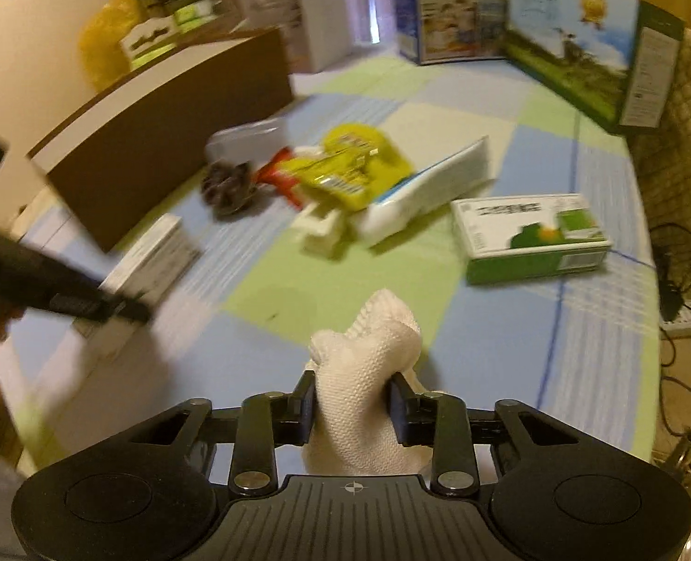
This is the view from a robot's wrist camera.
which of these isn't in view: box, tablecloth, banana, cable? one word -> Banana
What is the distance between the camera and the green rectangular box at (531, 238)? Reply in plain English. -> Somewhere near 20.6 cm.
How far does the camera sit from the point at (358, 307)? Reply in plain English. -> Roughly 22.8 cm.
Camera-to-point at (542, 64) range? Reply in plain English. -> Roughly 39.4 cm.
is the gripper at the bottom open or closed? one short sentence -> It's closed around a white textured fabric item.
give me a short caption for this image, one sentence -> A black gripper holds a white knitted item over a checkered tablecloth with boxes and packets on it.
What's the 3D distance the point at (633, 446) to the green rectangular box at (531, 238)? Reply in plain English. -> About 15.3 cm.
